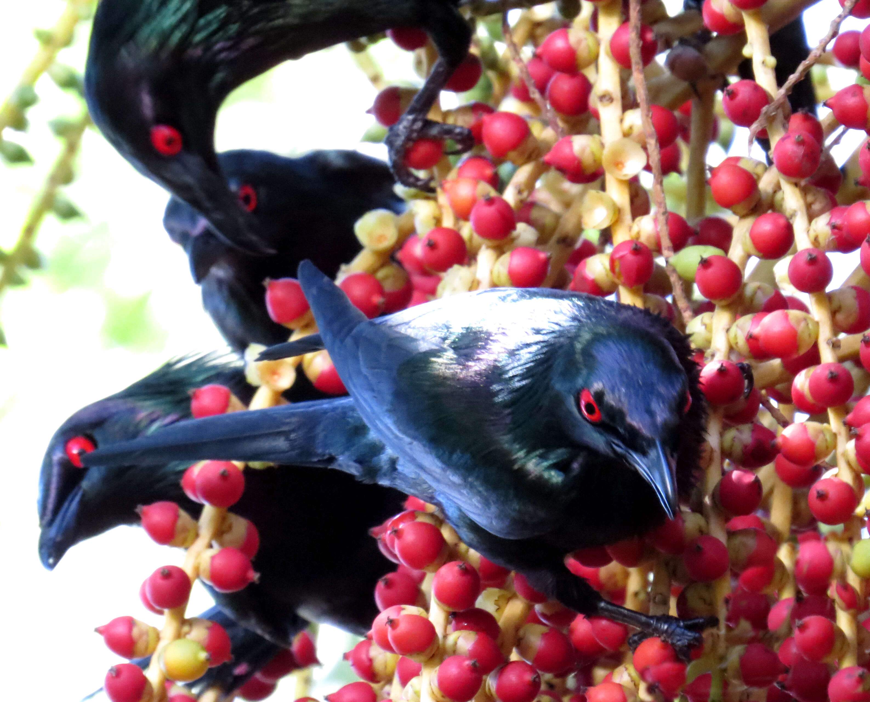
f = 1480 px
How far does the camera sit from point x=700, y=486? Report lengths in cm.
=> Looks like 43.2 cm.
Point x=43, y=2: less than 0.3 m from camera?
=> Nope.
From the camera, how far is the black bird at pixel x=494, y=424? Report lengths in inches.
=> Maybe 17.4 in.
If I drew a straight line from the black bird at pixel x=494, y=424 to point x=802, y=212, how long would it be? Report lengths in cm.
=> Looks like 10.9 cm.
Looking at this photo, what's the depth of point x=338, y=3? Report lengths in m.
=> The depth is 0.533 m.
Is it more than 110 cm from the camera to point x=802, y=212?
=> Nope.
